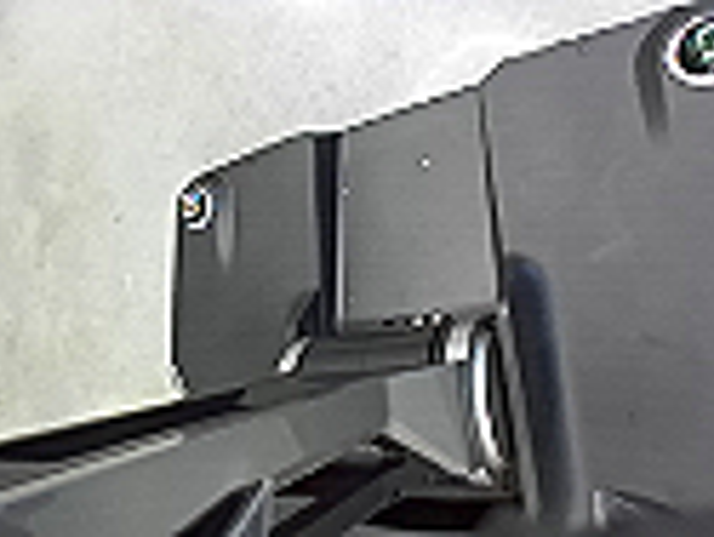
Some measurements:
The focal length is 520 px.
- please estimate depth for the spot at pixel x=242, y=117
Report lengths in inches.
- 35.7 in
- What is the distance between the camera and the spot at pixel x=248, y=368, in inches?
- 22.9 in
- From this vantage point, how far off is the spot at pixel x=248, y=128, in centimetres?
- 89.7 cm
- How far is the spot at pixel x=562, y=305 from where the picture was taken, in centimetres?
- 40.6 cm
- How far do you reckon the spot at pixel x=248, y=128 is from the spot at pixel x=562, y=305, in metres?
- 0.662 m
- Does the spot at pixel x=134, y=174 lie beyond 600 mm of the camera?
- yes
